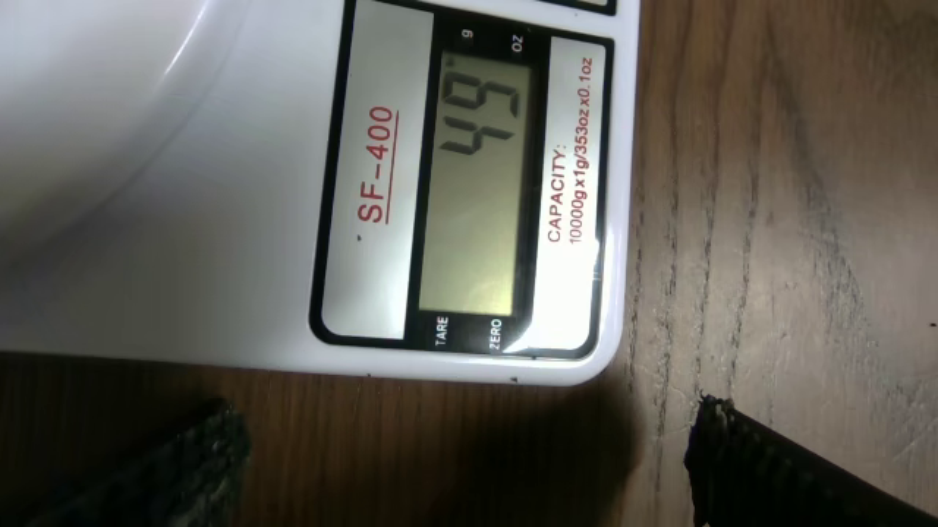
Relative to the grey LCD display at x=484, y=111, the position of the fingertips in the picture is lower.
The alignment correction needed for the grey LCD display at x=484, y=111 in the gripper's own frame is 0.3 cm right and 5.7 cm up.
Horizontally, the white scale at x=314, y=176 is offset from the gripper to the left.
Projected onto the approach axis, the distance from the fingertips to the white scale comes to 1.7 cm.
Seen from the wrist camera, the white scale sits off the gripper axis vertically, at 4.8 cm up.
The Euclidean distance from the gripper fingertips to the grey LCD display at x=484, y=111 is 6.5 cm.
